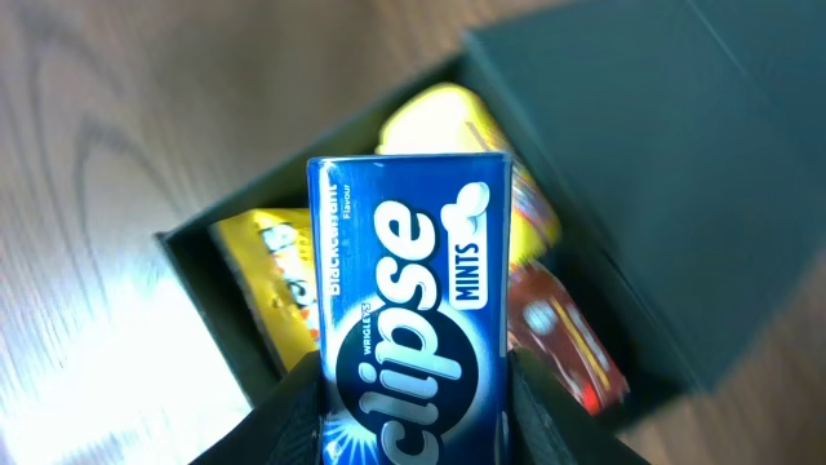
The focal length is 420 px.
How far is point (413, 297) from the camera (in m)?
0.08
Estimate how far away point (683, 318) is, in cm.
19.7
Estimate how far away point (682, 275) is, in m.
0.20
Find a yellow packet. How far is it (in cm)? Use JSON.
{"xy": [265, 237], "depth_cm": 23.7}
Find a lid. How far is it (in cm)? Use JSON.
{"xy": [675, 133], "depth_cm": 23.1}
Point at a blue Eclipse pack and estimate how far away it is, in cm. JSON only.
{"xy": [411, 211], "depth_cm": 7.5}
